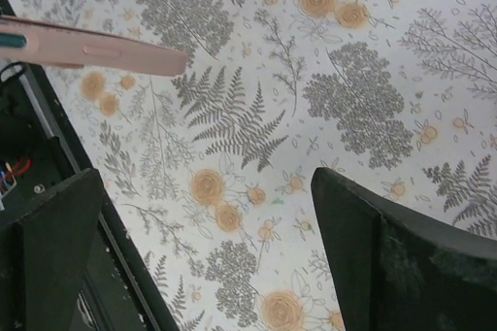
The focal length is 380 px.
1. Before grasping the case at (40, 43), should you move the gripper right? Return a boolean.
False
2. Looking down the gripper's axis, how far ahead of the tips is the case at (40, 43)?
3.8 centimeters.
